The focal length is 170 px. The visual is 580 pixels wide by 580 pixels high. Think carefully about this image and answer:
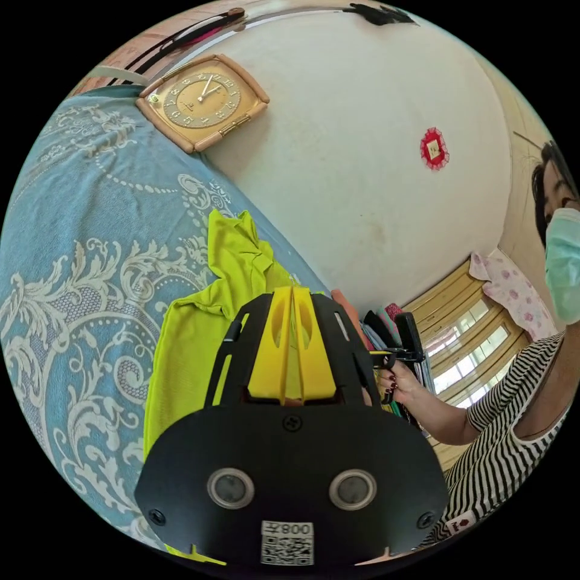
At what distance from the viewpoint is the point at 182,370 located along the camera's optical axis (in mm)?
149

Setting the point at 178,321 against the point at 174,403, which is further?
the point at 178,321

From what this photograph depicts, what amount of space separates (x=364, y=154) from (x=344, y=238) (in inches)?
21.09

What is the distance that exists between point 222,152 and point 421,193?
4.122 ft

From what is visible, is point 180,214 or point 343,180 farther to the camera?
point 343,180

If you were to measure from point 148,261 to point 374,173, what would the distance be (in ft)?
3.556

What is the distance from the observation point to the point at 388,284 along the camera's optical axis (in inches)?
59.53

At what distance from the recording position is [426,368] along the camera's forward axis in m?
0.962

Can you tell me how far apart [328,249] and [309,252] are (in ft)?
0.445

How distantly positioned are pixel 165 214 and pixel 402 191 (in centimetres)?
123.8

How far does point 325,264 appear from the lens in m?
1.182

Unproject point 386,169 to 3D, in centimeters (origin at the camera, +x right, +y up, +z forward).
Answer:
(55.7, 72.7, 72.9)

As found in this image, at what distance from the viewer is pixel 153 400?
4.10 inches

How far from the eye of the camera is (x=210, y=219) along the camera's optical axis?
333mm

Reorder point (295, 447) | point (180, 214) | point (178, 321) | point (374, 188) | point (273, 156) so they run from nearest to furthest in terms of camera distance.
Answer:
point (295, 447) < point (178, 321) < point (180, 214) < point (273, 156) < point (374, 188)

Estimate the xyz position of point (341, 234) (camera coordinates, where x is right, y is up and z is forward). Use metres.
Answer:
(0.322, 0.391, 1.021)

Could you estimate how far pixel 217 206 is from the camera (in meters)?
0.432

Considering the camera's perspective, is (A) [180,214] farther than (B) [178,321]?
Yes

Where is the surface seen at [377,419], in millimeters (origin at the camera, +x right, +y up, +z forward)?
(31, -44, 46)

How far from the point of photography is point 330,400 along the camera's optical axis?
0.201ft

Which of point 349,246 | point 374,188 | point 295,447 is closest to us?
point 295,447

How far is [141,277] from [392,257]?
60.47 inches

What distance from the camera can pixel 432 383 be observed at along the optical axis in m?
0.879
